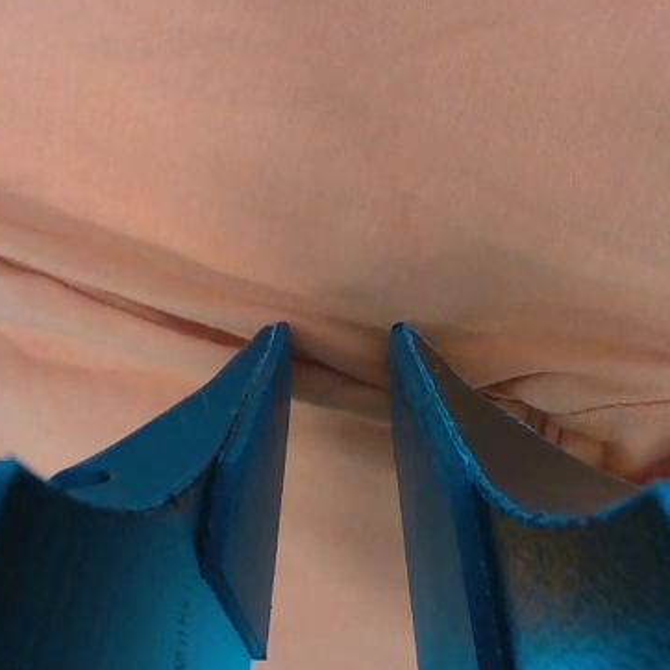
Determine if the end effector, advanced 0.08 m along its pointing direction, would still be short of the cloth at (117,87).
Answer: no
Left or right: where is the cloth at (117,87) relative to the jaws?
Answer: That's left.
